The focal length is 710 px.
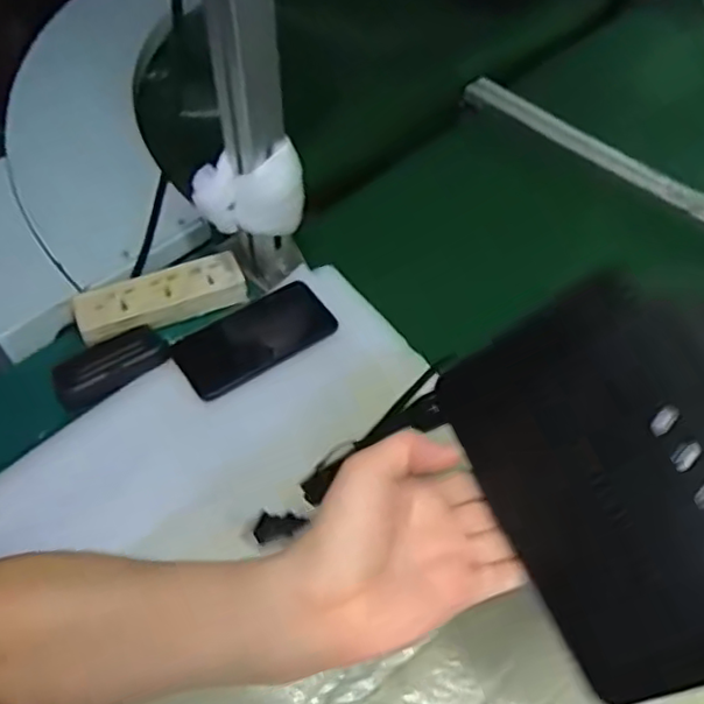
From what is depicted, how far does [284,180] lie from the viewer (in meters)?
0.659

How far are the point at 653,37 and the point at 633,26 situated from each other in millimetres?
46

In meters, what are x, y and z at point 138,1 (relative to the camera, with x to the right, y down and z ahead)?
(-0.316, -0.518, 1.052)

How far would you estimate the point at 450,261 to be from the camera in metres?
1.016

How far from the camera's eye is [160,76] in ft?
3.386

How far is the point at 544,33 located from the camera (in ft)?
3.755

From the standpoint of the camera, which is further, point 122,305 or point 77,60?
point 77,60

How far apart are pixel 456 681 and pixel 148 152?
0.840 m

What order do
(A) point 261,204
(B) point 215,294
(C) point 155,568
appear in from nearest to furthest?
1. (C) point 155,568
2. (A) point 261,204
3. (B) point 215,294

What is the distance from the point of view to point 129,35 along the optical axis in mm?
1033

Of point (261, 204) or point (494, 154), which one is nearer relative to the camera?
point (261, 204)

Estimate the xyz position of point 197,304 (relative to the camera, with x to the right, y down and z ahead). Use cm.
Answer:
(-16.0, -4.9, 73.7)

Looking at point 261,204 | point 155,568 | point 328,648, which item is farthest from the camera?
point 261,204

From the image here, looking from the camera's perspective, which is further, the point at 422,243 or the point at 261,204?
the point at 422,243

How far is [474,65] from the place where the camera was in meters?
1.059

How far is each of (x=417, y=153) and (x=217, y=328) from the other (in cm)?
39.9

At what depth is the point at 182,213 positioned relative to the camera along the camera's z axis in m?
0.791

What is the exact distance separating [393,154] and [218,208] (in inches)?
13.91

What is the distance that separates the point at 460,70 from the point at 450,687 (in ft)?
2.741

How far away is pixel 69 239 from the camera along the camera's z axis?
3.489 ft

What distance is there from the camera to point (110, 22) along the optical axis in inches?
41.10

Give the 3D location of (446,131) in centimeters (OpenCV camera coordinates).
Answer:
(12.7, -29.6, 95.4)

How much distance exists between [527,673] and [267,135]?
0.496 metres
